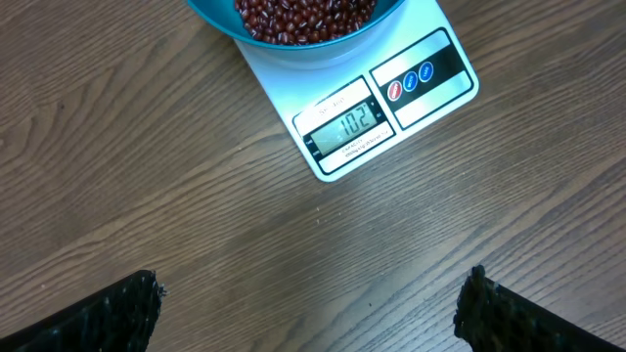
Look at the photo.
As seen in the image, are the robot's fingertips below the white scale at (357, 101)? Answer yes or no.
Yes.

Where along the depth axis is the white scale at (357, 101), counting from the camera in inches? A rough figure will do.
The distance between the lens and the white scale at (357, 101) is 10 inches.

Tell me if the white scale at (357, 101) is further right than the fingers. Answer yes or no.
yes

